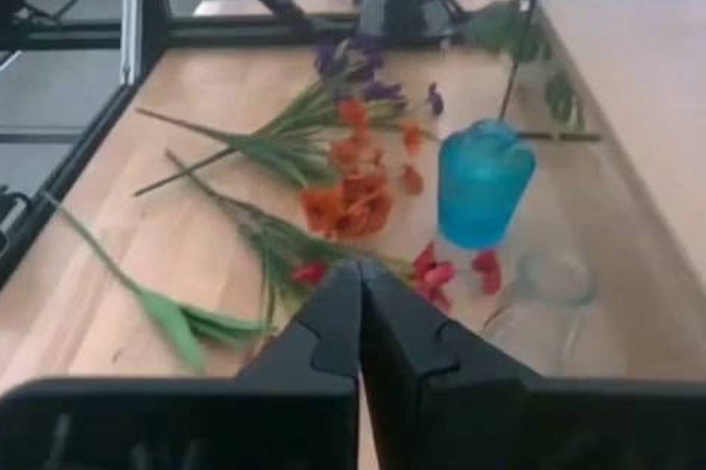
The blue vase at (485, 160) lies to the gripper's right.
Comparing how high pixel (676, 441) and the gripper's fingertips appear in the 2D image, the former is lower.
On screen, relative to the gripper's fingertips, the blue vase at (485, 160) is higher.
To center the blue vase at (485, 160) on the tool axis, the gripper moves 0.117 metres right and 0.036 metres down.
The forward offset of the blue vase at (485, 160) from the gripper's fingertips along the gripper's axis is 0.235 metres.
